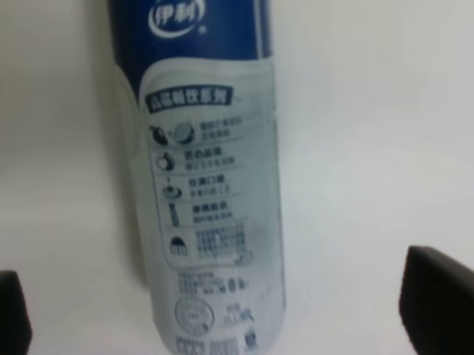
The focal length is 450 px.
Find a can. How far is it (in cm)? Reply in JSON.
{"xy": [193, 58], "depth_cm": 11.1}
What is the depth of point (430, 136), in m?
0.182
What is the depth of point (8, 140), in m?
0.159
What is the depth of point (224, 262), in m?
0.133
